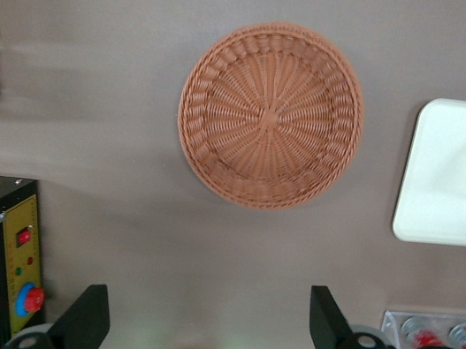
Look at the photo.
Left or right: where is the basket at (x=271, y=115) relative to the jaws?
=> right
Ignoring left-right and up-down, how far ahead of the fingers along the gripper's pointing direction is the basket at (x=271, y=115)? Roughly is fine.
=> roughly 17 inches
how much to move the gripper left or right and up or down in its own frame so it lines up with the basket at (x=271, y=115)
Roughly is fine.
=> right by 3 inches / up by 4 inches
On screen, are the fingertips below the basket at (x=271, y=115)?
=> yes
